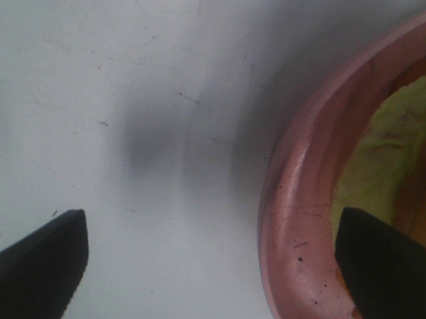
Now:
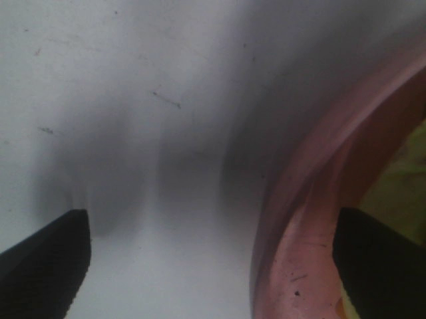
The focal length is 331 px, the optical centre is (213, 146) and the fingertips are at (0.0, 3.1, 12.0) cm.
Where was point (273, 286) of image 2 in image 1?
[279, 251]
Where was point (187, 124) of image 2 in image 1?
[204, 116]
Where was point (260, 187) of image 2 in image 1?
[263, 165]
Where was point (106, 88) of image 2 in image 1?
[146, 91]
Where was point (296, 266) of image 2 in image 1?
[297, 234]
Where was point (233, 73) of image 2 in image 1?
[238, 77]
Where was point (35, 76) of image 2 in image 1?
[97, 84]
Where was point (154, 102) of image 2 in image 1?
[180, 101]
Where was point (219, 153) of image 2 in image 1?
[230, 139]
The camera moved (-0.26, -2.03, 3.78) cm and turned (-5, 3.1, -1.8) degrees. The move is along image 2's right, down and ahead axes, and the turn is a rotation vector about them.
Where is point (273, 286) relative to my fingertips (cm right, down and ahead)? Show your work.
In image 1: (279, 251)
Lens distortion: small
Corrected for the turn = (279, 251) rotated by (5, -3.1, 1.8) degrees = (256, 221)
Disparity in y = 221 - 286 = -65 px
Pixels from centre = 221 - 146 = 75 px
Depth = (focal length × move down - pixels from centre × move ahead) / disparity = (331 × (-2.03) - 75 × 3.78) / (-65) = (-671.93 - 283.5) / (-65) = -955.43 / (-65) = 14.7 cm
Right of the camera = (x - centre x) × depth / focal length = (273 - 213) × 14.7 / 331 = 2.7 cm
Down from the camera = (y - centre y) × depth / focal length = (286 - 146) × 14.7 / 331 = 6.2 cm
From the fingertips = (right, down, depth) - fingertips = (2.7, 6.2, 14.7) - (0.0, 3.1, 12.0) = (2.7, 3.1, 2.7) cm
Between the fingers? no
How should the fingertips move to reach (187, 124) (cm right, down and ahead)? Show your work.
In image 1: (204, 116)
Lens distortion: small
Corrected for the turn = (204, 116) rotated by (5, -3.1, 1.8) degrees = (187, 86)
Disparity in y = 86 - 124 = -38 px
Pixels from centre = 86 - 146 = -60 px
Depth = (focal length × move down - pixels from centre × move ahead) / disparity = (331 × (-2.03) - (-60) × 3.78) / (-38) = (-671.93 - (-226.8)) / (-38) = -445.13 / (-38) = 11.7 cm
Right of the camera = (x - centre x) × depth / focal length = (187 - 213) × 11.7 / 331 = -0.9 cm
Down from the camera = (y - centre y) × depth / focal length = (124 - 146) × 11.7 / 331 = -0.8 cm
From the fingertips = (right, down, depth) - fingertips = (-0.9, -0.8, 11.7) - (0.0, 3.1, 12.0) = (-0.9, -3.9, -0.3) cm
Between the fingers? no
